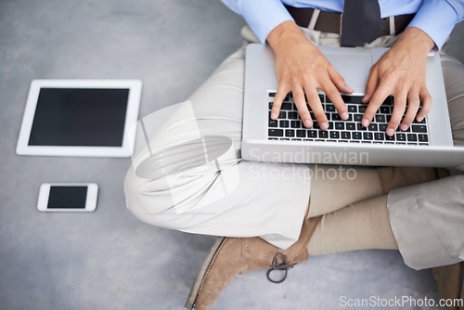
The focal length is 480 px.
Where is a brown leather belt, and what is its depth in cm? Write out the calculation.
Location: (336, 20)
Opposite edges: (291, 16), (406, 25)
Span in the image = sqrt((406 - 291)^2 + (25 - 16)^2) = 115 px
Physical span: about 20.8 cm
Distance = focal length * physical span / span in the image = 480 * 20.8 / 115 = 86.8 cm
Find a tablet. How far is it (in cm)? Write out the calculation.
Location: (80, 118)
Opposite edges: (21, 125), (137, 110)
Span in the image = sqrt((137 - 21)^2 + (125 - 110)^2) = 117 px
Physical span: about 25.2 cm
Distance = focal length * physical span / span in the image = 480 * 25.2 / 117 = 103.4 cm
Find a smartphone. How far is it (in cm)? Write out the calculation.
Location: (68, 197)
Opposite edges: (39, 198), (96, 195)
Span in the image = sqrt((96 - 39)^2 + (198 - 195)^2) = 57 px
Physical span: about 11.8 cm
Distance = focal length * physical span / span in the image = 480 * 11.8 / 57 = 99.4 cm
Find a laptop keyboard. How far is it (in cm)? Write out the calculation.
Location: (344, 127)
Opposite edges: (268, 118), (428, 131)
Span in the image = sqrt((428 - 268)^2 + (131 - 118)^2) = 161 px
Physical span: about 25.6 cm
Distance = focal length * physical span / span in the image = 480 * 25.6 / 161 = 76.3 cm
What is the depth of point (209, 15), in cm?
117.6
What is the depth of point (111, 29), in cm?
116.5
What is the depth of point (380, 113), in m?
0.770
